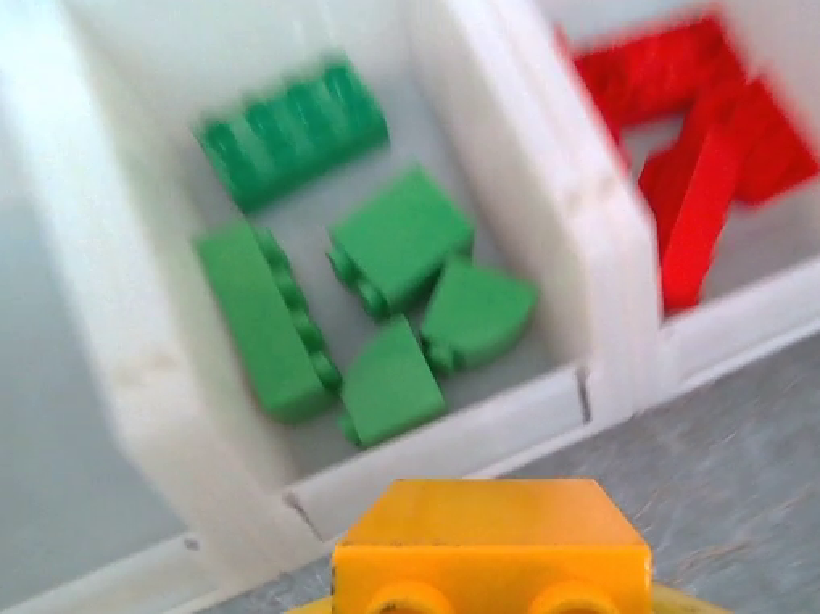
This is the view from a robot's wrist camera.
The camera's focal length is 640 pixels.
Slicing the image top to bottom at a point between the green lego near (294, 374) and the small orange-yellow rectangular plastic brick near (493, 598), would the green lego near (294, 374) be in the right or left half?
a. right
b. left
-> b
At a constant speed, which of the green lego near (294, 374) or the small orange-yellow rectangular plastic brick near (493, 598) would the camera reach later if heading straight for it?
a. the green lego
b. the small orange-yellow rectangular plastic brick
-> a
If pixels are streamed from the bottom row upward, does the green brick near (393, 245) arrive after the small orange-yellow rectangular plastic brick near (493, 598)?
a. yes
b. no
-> a
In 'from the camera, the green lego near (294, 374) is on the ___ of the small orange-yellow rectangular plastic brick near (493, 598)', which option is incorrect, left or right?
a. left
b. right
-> b
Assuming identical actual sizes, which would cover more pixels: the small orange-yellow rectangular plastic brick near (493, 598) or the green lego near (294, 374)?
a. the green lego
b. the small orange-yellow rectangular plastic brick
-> b
